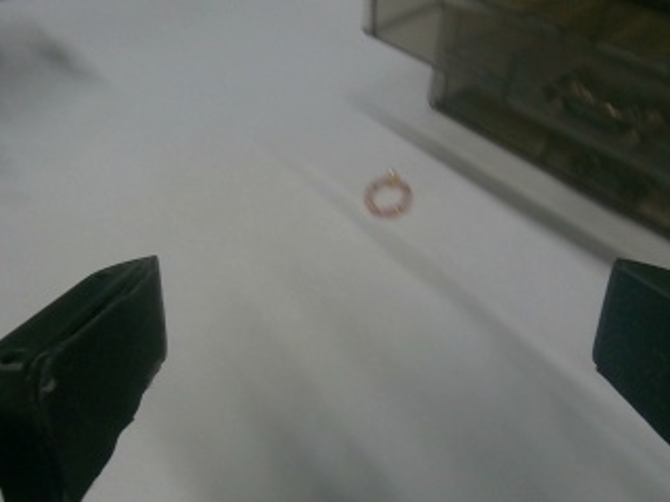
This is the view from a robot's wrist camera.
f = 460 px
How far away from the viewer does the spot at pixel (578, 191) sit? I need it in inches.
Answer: The depth is 9.5in.
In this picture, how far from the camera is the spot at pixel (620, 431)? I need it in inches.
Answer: 6.3in.
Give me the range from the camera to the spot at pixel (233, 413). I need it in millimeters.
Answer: 168mm from the camera.
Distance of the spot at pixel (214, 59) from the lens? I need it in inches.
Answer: I'd estimate 13.4in.
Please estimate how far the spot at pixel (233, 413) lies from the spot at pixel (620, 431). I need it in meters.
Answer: 0.139m or so.
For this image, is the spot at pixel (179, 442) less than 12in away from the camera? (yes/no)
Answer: Yes
